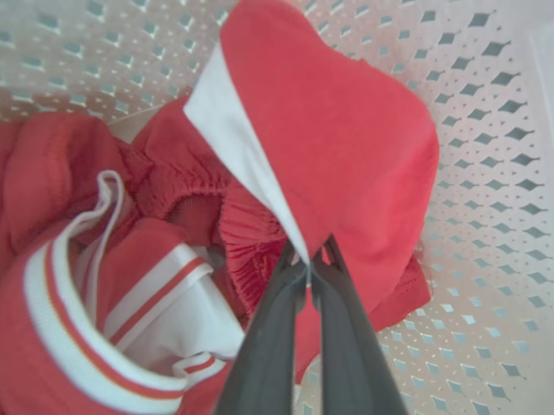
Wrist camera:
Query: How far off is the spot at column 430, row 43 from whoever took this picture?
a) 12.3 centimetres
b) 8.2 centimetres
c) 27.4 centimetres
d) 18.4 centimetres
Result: a)
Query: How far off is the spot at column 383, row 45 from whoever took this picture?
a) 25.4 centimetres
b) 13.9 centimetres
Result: b)
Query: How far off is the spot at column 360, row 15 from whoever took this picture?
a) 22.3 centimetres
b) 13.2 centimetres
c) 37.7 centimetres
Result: b)
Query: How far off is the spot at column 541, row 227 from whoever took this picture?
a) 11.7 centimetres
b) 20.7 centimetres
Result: a)
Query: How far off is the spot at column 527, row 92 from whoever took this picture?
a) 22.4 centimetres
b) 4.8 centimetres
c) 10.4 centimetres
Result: c)
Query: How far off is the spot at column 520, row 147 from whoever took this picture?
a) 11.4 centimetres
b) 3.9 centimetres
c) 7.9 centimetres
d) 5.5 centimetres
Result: a)
